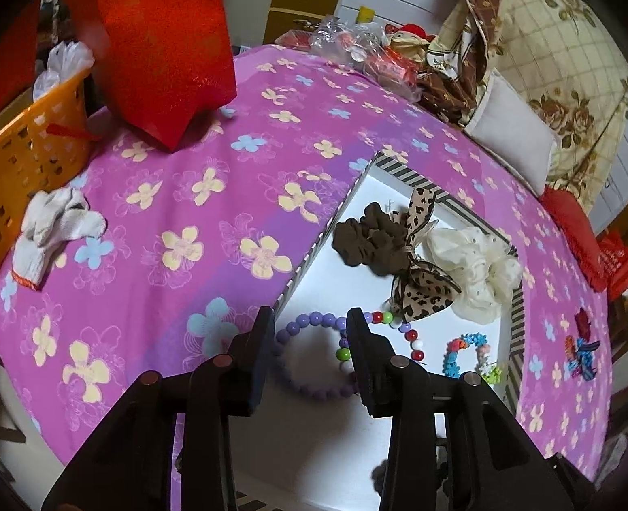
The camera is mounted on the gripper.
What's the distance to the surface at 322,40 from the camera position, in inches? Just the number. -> 20.2
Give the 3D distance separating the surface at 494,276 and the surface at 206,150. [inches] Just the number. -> 13.1
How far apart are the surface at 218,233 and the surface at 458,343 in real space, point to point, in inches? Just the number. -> 9.0
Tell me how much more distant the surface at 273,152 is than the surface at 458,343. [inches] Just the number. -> 3.3
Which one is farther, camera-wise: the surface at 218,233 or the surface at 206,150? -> surface at 206,150
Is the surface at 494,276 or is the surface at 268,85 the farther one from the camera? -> surface at 268,85
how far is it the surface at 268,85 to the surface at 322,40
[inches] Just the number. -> 14.2
